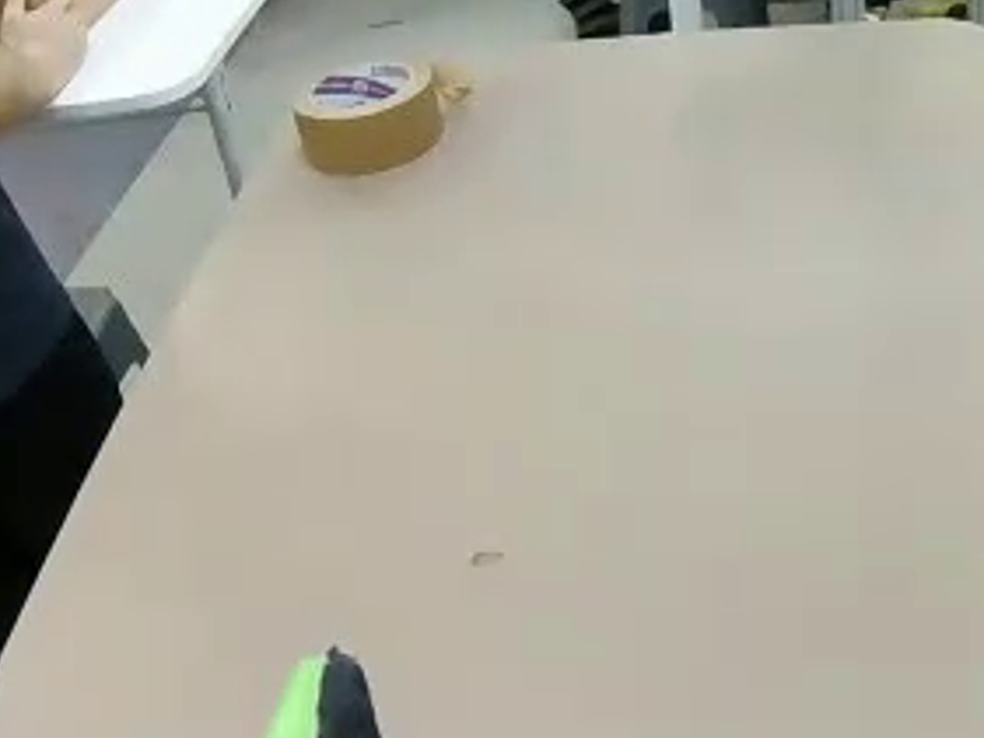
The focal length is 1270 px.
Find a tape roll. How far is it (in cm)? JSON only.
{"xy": [372, 117], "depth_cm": 89.8}
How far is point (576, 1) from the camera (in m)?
3.548
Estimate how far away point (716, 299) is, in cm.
75.1
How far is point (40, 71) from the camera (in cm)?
81.6
